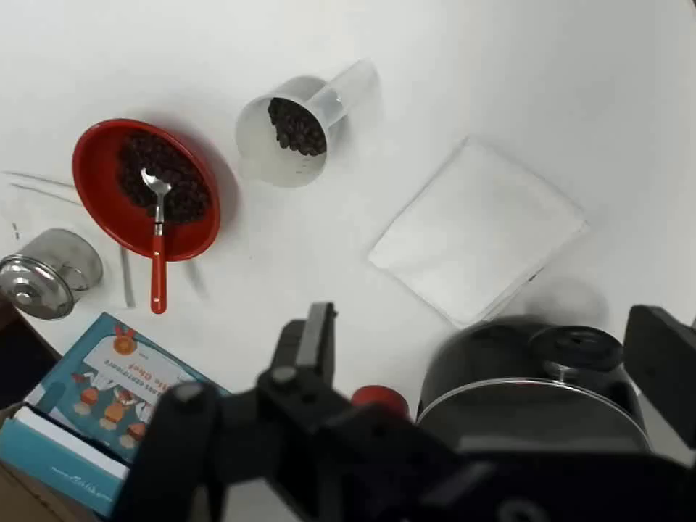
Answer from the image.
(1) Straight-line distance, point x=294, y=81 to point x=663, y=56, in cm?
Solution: about 31.7 cm
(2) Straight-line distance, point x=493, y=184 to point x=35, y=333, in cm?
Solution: about 81.4 cm
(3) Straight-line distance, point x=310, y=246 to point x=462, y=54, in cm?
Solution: about 26.5 cm
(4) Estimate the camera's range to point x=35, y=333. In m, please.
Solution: about 0.928 m
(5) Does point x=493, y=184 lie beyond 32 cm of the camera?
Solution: yep
